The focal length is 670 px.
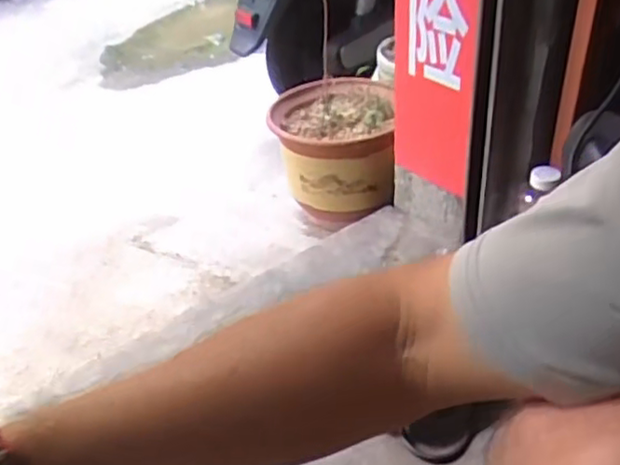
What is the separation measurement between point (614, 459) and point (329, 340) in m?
0.149

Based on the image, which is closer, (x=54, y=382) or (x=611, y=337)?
(x=611, y=337)

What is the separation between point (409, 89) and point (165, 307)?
56.9 cm

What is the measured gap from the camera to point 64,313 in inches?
51.07

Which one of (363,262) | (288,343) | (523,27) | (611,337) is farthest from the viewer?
(363,262)

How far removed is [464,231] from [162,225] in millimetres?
730

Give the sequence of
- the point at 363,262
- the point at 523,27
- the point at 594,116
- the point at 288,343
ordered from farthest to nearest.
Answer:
the point at 363,262 > the point at 523,27 > the point at 594,116 > the point at 288,343

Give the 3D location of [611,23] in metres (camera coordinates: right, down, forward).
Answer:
(0.443, -0.307, 0.990)

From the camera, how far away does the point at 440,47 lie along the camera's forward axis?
1.078 metres

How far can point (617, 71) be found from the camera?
3.458 ft

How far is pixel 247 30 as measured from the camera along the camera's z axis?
215.2 centimetres

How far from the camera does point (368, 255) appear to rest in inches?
47.13

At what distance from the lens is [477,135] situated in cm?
110.0

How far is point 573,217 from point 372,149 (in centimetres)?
105.5

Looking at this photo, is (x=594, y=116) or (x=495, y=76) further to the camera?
(x=495, y=76)

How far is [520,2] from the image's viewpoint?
97.6cm

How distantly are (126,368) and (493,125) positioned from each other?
2.291 ft

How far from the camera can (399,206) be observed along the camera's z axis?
131.5cm

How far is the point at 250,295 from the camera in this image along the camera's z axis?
1140mm

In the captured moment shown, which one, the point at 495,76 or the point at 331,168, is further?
the point at 331,168

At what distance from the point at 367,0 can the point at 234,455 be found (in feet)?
6.534

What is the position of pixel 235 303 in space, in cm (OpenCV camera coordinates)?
(-12.5, 11.9, 112.6)

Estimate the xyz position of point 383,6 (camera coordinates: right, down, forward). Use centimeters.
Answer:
(24.4, -74.7, 223.3)
